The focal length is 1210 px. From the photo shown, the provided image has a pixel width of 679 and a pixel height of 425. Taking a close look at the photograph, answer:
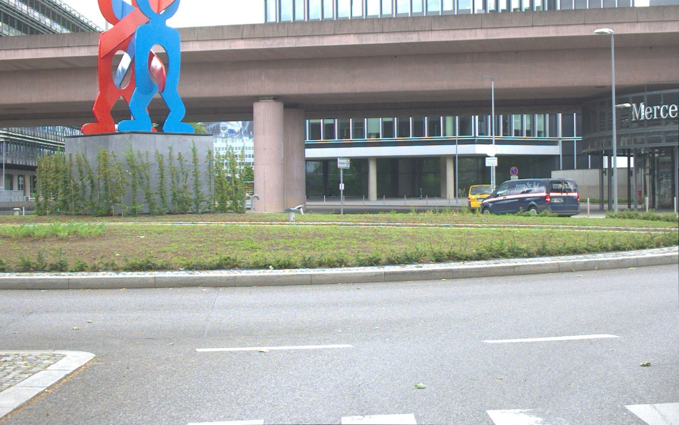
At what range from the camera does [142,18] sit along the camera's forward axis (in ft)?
119

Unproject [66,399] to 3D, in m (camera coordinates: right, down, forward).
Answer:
(-1.99, 1.39, 8.92)

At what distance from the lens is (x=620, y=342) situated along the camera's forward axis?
12.7 m

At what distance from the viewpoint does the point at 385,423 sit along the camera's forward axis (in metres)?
7.92

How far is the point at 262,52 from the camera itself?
76883mm

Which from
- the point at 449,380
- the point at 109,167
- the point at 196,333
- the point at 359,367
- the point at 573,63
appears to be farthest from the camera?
the point at 573,63

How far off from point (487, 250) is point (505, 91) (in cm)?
5569

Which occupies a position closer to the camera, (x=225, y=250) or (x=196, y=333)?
(x=196, y=333)

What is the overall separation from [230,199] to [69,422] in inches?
1094

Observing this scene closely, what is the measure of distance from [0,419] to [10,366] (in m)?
2.75

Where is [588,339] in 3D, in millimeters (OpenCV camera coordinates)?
(2667, 1378, 12873)

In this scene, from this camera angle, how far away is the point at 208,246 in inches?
892

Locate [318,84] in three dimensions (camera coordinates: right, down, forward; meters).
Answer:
(-1.21, -7.99, 78.90)

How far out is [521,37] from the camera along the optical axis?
71.4 m

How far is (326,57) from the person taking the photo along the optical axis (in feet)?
258

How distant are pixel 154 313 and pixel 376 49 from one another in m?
61.3

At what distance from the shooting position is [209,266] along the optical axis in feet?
65.7

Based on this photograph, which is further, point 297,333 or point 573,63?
point 573,63

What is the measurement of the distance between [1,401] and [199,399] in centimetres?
141

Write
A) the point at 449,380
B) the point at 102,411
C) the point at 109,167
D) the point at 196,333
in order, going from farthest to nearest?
1. the point at 109,167
2. the point at 196,333
3. the point at 449,380
4. the point at 102,411

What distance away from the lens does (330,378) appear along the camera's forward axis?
10.0 metres

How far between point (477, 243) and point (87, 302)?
1019cm

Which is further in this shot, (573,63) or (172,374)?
(573,63)
